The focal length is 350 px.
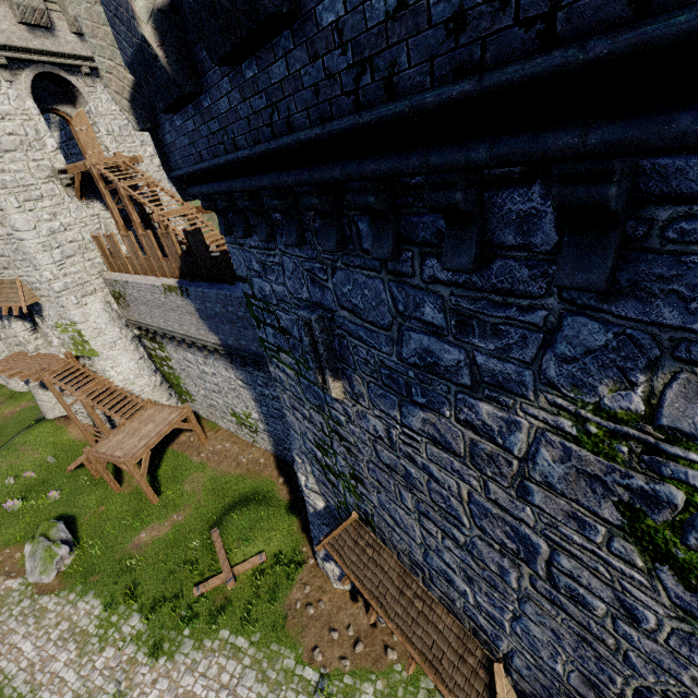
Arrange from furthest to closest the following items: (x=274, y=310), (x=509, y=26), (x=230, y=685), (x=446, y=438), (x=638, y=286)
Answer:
1. (x=230, y=685)
2. (x=274, y=310)
3. (x=446, y=438)
4. (x=638, y=286)
5. (x=509, y=26)

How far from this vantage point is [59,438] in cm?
2398

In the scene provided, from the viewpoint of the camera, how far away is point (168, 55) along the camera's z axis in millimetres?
4426

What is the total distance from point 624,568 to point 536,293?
2863mm

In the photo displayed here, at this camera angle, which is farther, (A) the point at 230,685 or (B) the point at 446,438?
(A) the point at 230,685

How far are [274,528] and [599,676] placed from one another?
44.7 feet

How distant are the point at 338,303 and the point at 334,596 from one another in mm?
12607

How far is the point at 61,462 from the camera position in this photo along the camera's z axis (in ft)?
73.9

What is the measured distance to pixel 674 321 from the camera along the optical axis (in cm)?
223

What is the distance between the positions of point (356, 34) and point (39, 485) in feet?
92.8

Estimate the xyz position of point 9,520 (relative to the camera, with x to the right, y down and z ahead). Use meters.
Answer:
(-18.42, 9.31, 18.92)

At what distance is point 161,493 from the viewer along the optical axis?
18609 mm

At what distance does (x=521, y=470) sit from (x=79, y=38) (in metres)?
27.6

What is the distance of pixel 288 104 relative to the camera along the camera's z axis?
349cm

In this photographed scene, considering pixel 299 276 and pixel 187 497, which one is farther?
pixel 187 497

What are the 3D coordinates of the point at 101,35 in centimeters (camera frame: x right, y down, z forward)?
(-430, -546, 608)

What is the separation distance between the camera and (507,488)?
13.8 ft

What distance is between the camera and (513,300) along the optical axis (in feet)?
10.0

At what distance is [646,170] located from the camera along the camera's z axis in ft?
6.65

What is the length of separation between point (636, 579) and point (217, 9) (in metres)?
6.52

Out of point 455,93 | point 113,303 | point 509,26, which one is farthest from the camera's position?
point 113,303

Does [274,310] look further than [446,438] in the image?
Yes

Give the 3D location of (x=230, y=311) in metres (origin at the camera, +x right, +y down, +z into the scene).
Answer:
(-4.53, -1.44, 13.37)
